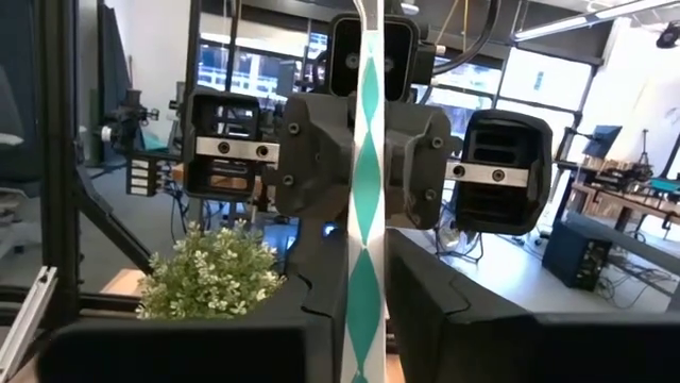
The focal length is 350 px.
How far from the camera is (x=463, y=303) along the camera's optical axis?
62 mm

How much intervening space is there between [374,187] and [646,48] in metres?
5.020

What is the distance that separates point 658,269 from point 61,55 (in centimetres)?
383.1

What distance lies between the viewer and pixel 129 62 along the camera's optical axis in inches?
146.99

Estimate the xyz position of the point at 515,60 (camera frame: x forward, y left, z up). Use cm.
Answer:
(449.1, -233.3, 168.5)

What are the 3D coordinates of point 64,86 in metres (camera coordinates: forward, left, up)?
(0.439, 0.351, 0.131)

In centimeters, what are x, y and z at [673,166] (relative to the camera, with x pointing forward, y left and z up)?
(332.0, -325.6, 21.7)

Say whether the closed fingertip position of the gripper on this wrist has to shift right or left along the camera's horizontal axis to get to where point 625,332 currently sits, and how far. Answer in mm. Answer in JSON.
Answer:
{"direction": "right", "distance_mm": 19}

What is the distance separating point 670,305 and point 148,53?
521.1 centimetres

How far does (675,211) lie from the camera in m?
2.556

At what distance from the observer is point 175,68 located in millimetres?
3788

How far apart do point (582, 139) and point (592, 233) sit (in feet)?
4.606

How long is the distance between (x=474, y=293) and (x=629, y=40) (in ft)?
17.048

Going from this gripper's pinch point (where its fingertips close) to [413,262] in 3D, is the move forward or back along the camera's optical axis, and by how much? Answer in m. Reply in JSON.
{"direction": "back", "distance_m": 0.029}

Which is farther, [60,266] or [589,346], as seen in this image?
[60,266]

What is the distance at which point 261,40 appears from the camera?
4.250m

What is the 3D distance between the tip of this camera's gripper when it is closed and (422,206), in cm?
6.2

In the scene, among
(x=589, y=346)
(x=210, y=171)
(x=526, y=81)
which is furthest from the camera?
(x=526, y=81)

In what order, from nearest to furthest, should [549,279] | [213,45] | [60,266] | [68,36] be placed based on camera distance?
[68,36]
[60,266]
[549,279]
[213,45]

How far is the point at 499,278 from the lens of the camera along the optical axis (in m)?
2.955

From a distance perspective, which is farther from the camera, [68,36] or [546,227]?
[546,227]

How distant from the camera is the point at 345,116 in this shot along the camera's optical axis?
0.517 ft

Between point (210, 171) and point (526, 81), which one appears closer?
point (210, 171)

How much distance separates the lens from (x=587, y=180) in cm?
349.4

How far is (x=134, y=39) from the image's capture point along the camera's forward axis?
144.98 inches

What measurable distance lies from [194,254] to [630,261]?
3764 mm

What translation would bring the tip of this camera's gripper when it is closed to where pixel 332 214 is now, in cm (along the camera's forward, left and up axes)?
(4.3, 1.3, 0.7)
